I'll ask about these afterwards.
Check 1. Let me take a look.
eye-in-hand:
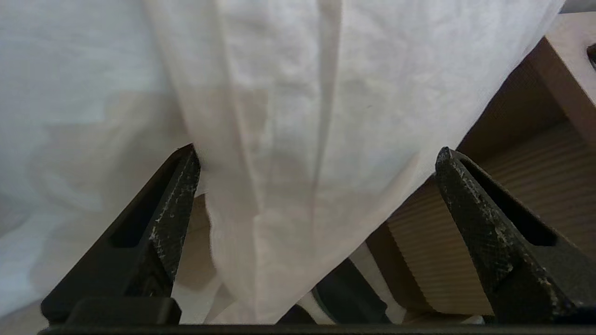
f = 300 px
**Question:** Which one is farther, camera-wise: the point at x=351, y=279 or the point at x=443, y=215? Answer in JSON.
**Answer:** {"value": "point at x=351, y=279"}

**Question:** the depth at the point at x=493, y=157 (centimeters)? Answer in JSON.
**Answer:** {"value_cm": 49.4}

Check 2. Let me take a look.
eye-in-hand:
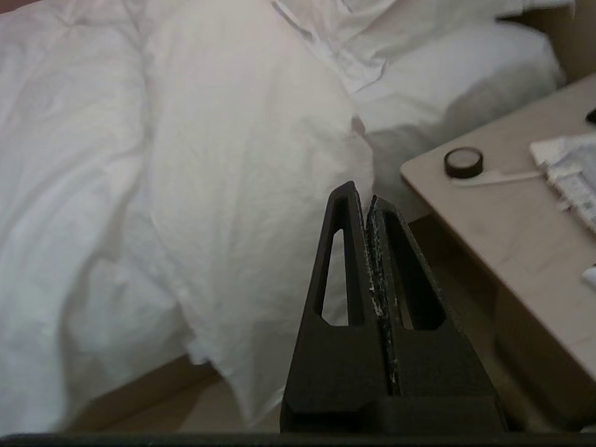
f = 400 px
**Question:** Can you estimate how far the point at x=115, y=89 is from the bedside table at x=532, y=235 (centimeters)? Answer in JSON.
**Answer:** {"value_cm": 75.1}

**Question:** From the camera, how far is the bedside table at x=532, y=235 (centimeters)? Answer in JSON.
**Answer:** {"value_cm": 44.8}

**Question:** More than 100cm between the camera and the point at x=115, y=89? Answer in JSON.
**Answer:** {"value": false}

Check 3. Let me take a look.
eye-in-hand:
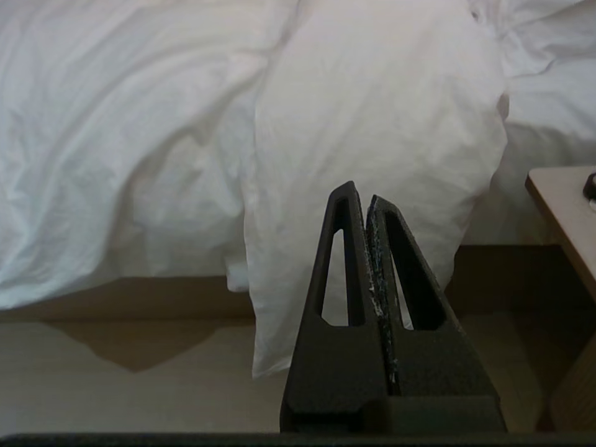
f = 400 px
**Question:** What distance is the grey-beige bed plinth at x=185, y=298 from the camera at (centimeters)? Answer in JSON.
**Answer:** {"value_cm": 90.7}

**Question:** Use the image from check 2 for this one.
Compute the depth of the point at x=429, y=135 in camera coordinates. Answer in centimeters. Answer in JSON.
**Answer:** {"value_cm": 63.0}

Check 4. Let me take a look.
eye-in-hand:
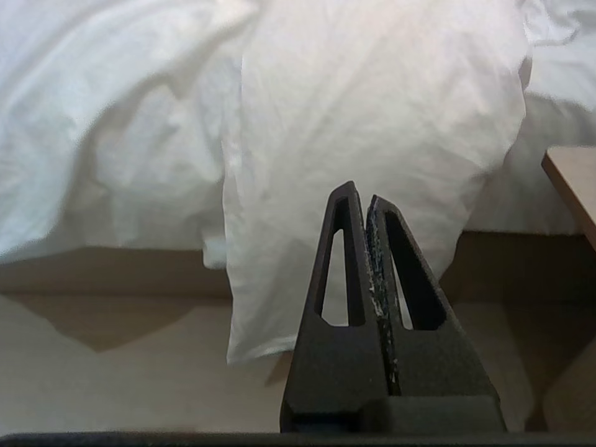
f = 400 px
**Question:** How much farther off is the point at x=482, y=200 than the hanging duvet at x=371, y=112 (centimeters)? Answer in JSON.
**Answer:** {"value_cm": 13.0}

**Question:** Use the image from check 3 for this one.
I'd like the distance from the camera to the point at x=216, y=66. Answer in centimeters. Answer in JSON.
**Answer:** {"value_cm": 55.6}

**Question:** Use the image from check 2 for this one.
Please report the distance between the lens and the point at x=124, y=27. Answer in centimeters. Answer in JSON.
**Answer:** {"value_cm": 110.2}

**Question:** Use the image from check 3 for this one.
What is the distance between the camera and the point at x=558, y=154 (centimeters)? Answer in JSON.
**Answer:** {"value_cm": 51.8}

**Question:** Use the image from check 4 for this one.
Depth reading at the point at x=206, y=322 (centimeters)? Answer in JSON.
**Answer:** {"value_cm": 84.7}

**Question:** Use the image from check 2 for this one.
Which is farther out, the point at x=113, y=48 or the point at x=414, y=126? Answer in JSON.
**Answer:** {"value": "point at x=113, y=48"}

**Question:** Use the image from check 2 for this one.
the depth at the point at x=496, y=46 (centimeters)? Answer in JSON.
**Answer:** {"value_cm": 63.7}

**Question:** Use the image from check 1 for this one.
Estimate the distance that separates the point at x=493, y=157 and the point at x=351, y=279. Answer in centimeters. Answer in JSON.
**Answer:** {"value_cm": 39.9}

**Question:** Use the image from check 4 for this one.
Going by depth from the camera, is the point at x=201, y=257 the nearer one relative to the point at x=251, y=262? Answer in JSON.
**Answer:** {"value": false}

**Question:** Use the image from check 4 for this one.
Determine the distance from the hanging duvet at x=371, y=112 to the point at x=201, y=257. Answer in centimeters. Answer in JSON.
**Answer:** {"value_cm": 50.1}

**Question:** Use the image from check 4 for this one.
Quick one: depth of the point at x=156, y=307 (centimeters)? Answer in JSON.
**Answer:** {"value_cm": 87.7}

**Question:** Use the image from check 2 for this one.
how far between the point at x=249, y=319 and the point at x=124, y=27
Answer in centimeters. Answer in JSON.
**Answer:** {"value_cm": 92.8}

